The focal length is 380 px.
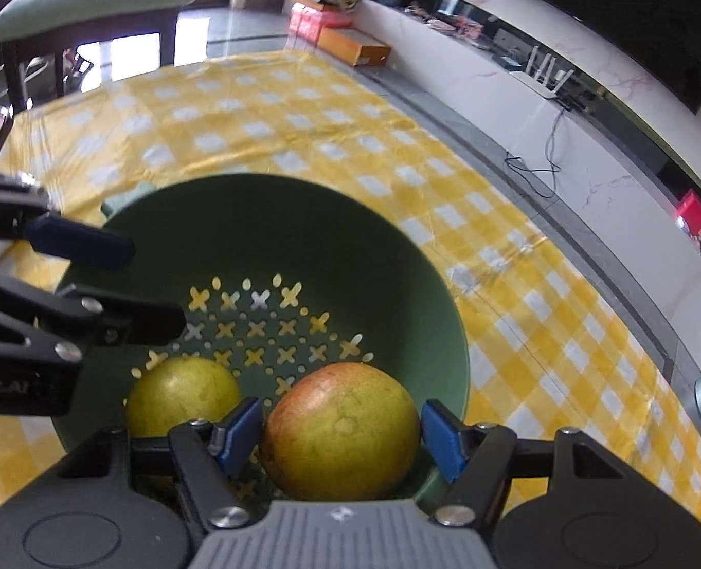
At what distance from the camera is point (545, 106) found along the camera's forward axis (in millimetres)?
1290

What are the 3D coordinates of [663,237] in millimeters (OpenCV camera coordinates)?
(1205, -211, 1116)

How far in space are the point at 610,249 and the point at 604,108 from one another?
648 millimetres

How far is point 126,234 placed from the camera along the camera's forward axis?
7.09 inches

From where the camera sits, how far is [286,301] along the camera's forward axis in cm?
26.3

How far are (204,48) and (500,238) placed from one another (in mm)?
1783

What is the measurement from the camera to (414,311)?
0.712 feet

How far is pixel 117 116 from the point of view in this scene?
34.9 cm

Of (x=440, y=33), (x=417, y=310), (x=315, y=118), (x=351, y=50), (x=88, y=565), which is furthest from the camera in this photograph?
(x=351, y=50)

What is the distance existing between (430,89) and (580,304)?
1.586 m

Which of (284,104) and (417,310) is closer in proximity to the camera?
(417,310)

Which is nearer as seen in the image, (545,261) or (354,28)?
(545,261)

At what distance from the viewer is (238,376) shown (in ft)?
0.738

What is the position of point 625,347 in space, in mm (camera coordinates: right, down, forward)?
(313, 65, 353)

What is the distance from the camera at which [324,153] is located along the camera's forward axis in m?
0.389

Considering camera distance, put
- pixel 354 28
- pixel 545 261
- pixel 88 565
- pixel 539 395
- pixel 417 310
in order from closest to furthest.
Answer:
pixel 88 565 → pixel 417 310 → pixel 539 395 → pixel 545 261 → pixel 354 28

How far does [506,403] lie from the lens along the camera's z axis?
0.875 feet

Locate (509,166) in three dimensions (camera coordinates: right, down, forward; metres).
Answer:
(0.640, -0.484, 1.421)

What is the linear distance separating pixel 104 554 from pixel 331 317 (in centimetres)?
22.5

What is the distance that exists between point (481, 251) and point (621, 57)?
1572mm

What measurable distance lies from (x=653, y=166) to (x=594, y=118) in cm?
34.1

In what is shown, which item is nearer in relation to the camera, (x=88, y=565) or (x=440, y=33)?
(x=88, y=565)

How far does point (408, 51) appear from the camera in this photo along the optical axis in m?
1.619
